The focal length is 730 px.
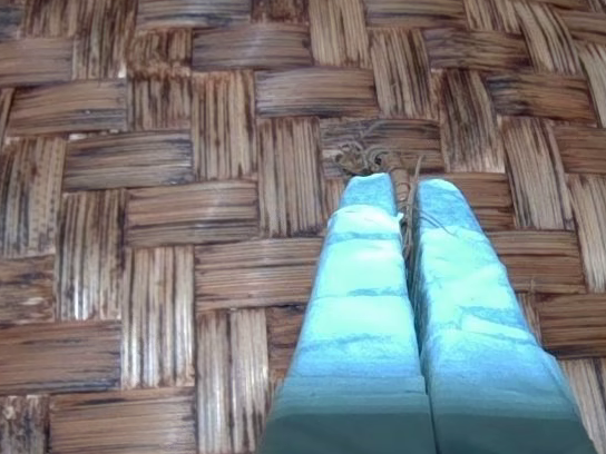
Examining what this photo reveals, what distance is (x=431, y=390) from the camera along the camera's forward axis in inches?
3.38

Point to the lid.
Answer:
[158, 240]

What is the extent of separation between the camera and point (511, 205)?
0.151 m

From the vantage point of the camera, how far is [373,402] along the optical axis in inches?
3.29

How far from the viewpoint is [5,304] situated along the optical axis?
0.136 m

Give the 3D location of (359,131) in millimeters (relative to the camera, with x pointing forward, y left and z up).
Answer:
(157, -12, 21)

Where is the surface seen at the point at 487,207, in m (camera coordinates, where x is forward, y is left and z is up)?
(0.150, -0.038, 0.004)

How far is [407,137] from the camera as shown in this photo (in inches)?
6.15

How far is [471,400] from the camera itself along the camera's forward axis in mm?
84

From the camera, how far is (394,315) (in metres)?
0.097

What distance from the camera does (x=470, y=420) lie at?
81 mm
